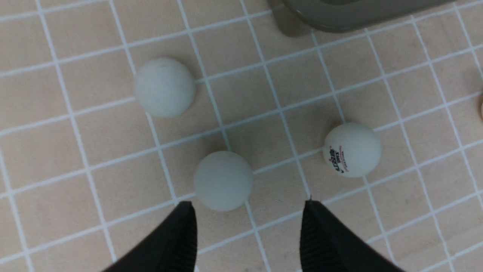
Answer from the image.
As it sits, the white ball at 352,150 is 1.4 in tall.
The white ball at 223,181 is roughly 1.5 in across.
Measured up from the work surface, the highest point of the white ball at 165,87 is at 1.4 in.
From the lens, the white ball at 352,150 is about 9.2 in away.
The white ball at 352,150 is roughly 1.5 in across.
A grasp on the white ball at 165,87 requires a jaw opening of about 1.5 in.
